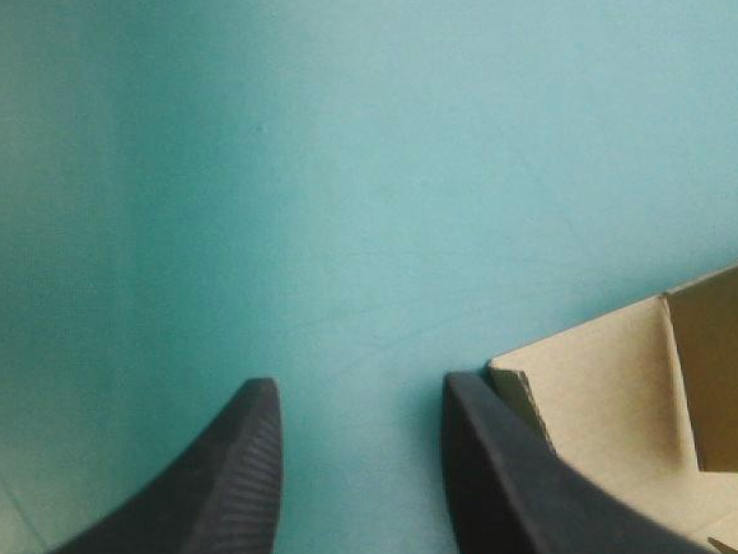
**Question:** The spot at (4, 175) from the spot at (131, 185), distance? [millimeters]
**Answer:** 59

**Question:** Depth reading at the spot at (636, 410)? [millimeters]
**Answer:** 327

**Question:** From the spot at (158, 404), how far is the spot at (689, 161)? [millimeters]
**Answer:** 318

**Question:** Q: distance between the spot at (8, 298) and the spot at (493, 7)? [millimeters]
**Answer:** 305

